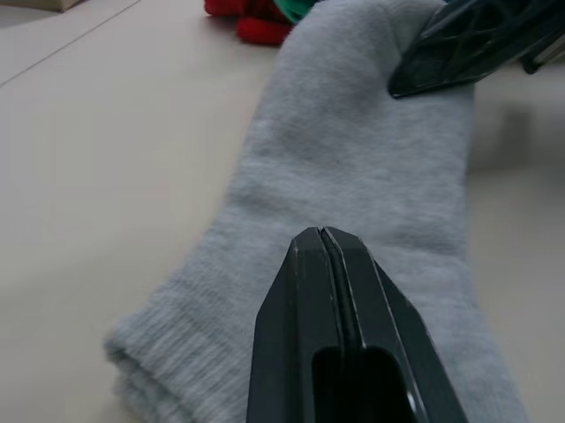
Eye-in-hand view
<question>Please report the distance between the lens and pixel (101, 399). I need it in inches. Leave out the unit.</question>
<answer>2.9</answer>
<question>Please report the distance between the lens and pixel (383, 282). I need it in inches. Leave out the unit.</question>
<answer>2.7</answer>
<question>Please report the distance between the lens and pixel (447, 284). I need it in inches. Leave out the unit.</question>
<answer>3.7</answer>
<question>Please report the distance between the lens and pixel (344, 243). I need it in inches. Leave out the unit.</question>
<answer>3.2</answer>
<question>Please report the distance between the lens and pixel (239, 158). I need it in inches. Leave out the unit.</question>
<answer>4.8</answer>
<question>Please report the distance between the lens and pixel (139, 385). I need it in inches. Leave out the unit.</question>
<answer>2.9</answer>
